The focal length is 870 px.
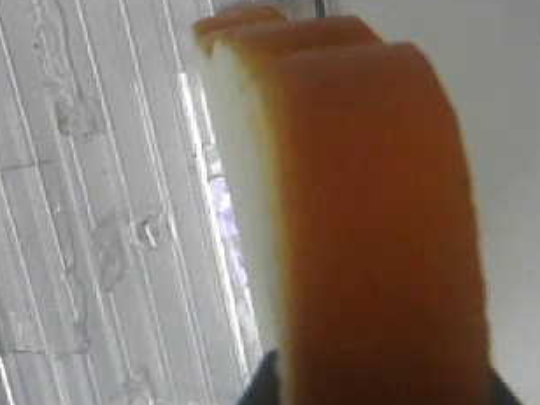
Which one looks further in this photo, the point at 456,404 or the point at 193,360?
the point at 193,360

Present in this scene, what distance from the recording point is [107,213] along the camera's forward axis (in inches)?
9.24

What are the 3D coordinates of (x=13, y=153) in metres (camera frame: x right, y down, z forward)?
(-0.066, -0.013, 0.236)

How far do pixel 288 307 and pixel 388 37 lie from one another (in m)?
0.137

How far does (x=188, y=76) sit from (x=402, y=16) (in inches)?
2.17

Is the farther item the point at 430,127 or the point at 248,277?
the point at 248,277

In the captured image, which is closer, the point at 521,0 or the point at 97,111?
the point at 521,0

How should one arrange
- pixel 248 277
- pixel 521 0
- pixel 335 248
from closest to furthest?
pixel 335 248 → pixel 521 0 → pixel 248 277

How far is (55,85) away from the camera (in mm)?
229

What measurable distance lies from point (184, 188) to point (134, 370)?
0.179ft

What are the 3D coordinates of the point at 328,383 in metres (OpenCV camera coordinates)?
(0.005, 0.017, 0.081)

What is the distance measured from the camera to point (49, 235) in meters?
0.240

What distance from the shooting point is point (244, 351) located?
237 mm

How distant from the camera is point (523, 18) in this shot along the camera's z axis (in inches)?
7.80

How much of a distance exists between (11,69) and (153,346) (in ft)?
0.266

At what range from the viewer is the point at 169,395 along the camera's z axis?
0.245 meters

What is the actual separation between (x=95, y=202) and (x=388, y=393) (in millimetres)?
164

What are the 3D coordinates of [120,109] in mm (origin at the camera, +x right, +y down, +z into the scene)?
(-38, -24, 226)

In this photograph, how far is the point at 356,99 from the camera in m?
0.086

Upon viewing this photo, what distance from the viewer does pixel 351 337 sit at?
8.1cm

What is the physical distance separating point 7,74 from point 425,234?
0.173m

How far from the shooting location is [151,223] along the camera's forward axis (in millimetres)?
233

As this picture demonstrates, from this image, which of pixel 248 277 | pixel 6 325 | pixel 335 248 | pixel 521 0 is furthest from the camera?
pixel 6 325
